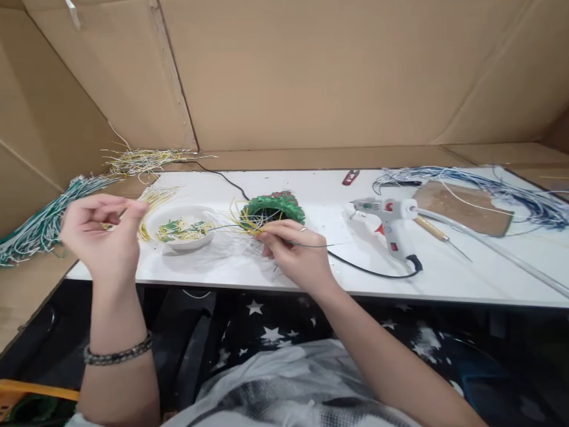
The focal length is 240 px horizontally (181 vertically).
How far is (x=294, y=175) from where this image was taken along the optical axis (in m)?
0.601

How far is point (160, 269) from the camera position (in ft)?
1.064

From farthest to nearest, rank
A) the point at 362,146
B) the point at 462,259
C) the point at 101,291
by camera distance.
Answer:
the point at 362,146 → the point at 462,259 → the point at 101,291

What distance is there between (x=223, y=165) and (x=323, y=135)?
1.117 ft

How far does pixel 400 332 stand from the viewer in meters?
0.466

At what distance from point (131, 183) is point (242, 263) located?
0.421 m

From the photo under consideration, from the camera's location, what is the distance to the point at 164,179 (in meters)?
0.564

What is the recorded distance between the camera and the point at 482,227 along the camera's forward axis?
44.3 cm

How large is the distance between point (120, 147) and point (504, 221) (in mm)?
961

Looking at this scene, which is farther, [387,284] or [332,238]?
[332,238]

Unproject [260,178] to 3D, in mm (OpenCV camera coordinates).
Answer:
(-63, -118, 584)

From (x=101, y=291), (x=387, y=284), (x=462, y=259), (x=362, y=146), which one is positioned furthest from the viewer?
(x=362, y=146)

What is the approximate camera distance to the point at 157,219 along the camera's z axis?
388mm

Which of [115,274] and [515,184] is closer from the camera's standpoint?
[115,274]

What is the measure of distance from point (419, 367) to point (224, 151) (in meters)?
0.747

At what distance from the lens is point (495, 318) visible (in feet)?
2.959

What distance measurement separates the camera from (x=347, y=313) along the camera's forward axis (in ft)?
0.904

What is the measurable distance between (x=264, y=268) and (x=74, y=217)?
24.8cm

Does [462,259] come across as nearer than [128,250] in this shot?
No

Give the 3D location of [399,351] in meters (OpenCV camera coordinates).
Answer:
(0.115, 0.190, 0.273)

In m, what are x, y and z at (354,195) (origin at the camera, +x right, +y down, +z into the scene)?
(0.139, -0.052, 0.528)

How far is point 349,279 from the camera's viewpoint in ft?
1.106

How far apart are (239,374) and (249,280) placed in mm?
194
